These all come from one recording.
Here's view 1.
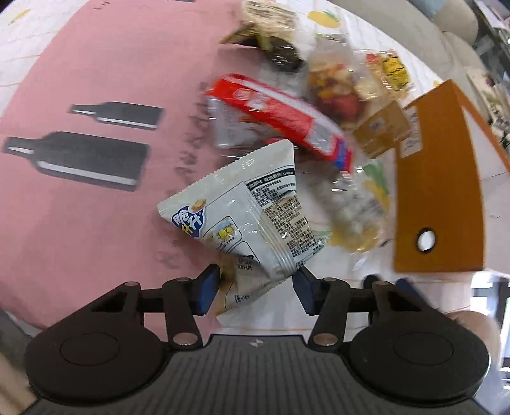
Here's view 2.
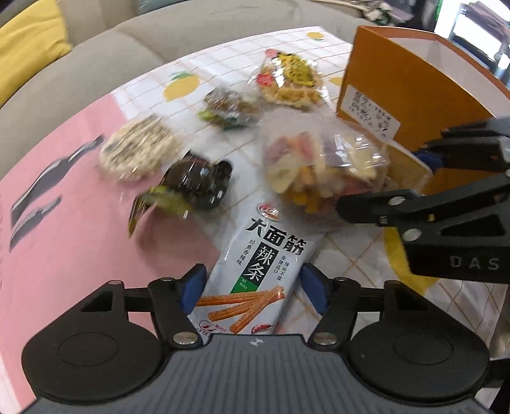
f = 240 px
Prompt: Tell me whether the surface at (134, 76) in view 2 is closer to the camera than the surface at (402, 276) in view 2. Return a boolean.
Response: false

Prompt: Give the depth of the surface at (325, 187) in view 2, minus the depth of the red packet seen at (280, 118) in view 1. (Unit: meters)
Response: -0.046

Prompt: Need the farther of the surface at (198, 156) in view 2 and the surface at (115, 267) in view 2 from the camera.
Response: surface at (198, 156) in view 2

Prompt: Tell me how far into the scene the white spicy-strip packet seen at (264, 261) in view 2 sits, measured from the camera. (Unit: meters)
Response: 0.151

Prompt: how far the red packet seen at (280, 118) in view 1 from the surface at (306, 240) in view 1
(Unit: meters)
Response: 0.099

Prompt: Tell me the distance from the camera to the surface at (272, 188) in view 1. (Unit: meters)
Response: 0.135

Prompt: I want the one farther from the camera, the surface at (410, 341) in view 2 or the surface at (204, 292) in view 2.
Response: surface at (204, 292) in view 2

